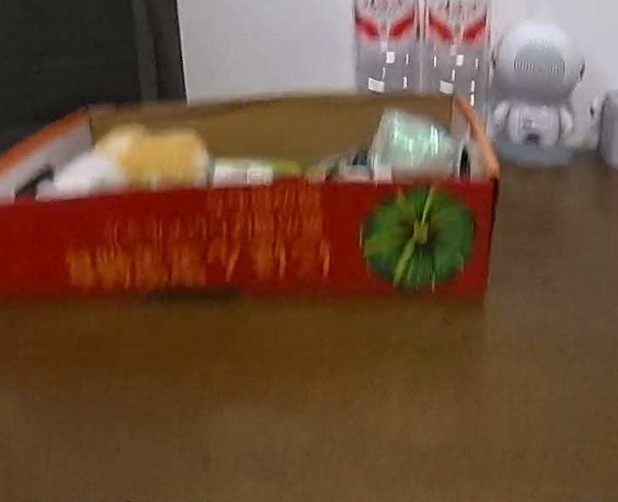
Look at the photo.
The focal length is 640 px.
Prompt: In terms of distance to the camera, which is greater: point x=394, y=473 or point x=511, y=141? Answer in a sentence.
Response: That would be point x=511, y=141.

Prompt: Point x=609, y=492 — depth? Answer in m. Tell me briefly.
Response: 0.203 meters.

Prompt: closer one? point x=422, y=328 / point x=222, y=427
Answer in a sentence.
Response: It looks like point x=222, y=427 is nearer.

Prompt: please estimate depth for point x=113, y=401
Answer in m. Answer in a sentence.
Response: The camera is 0.275 meters from point x=113, y=401.

Prompt: Next, the distance between point x=609, y=492 and point x=536, y=347. Answer in m. Tell me briefly.
Response: Approximately 0.098 meters.

Prompt: Report the depth value at point x=536, y=347. Answer in m. Answer in a sentence.
Response: It's about 0.292 meters away.

